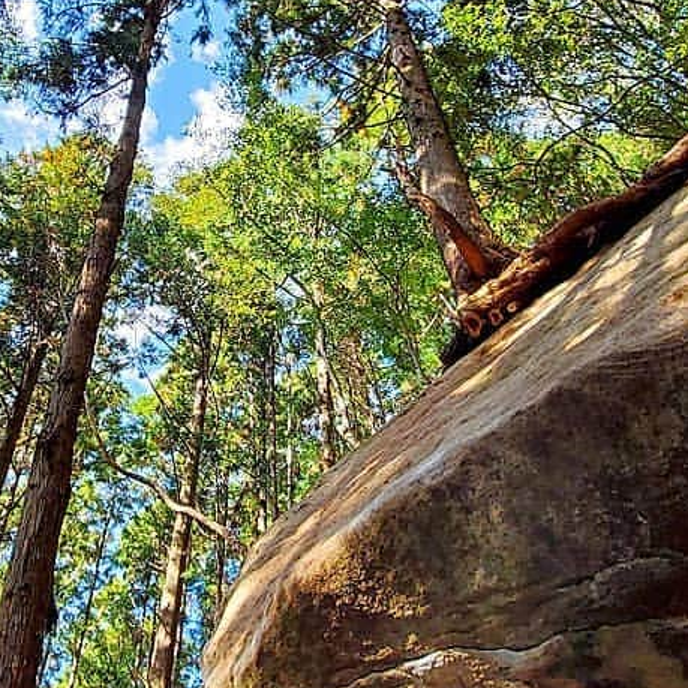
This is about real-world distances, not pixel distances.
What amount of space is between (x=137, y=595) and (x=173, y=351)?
19.3ft

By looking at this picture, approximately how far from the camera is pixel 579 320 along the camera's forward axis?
10.1 feet

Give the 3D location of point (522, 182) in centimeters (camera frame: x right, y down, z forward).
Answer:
(180, -169, 898)

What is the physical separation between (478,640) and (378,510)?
0.49 meters

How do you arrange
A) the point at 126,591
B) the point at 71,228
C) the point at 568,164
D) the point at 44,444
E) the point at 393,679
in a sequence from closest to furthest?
the point at 393,679
the point at 44,444
the point at 568,164
the point at 71,228
the point at 126,591

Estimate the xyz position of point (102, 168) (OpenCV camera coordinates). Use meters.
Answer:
(-3.51, -2.52, 11.66)

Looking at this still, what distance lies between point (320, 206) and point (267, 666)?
9005 millimetres

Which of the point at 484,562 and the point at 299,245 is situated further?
the point at 299,245

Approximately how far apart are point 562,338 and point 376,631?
117 cm

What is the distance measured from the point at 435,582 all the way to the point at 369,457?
1225 millimetres

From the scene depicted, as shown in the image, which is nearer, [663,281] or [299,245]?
[663,281]

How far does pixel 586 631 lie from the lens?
2541 mm

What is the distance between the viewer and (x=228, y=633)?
3.29 meters

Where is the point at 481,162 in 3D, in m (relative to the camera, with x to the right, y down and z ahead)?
(1.68, -2.29, 10.80)

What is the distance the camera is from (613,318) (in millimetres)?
2705

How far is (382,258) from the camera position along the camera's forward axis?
36.3 ft

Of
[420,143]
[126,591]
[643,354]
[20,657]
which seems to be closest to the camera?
[643,354]

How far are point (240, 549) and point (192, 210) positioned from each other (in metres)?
8.26

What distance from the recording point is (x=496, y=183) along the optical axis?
8.75m

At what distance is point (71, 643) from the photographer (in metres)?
16.7

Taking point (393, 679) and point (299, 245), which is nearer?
point (393, 679)

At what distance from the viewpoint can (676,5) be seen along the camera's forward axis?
848 centimetres

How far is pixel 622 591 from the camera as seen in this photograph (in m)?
2.45
